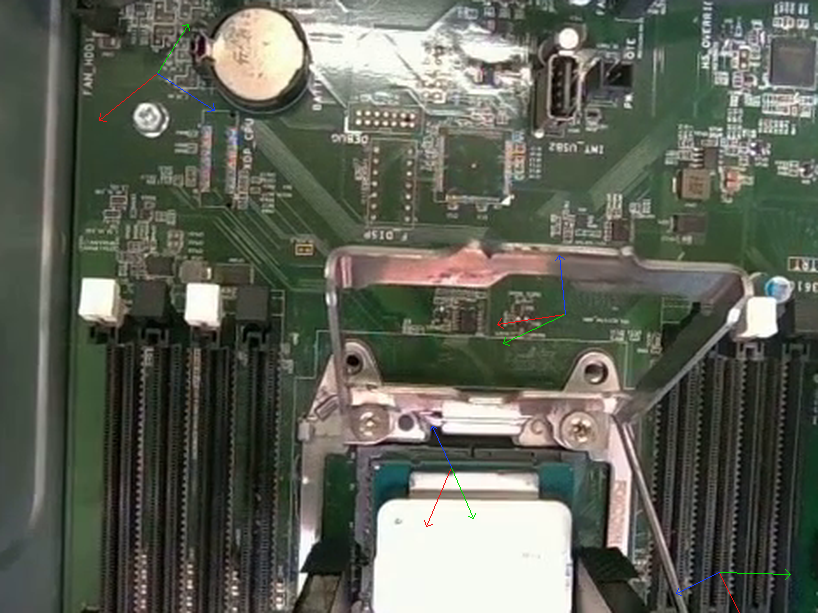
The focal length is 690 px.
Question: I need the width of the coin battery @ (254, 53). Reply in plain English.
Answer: 2.2 centimeters wide.

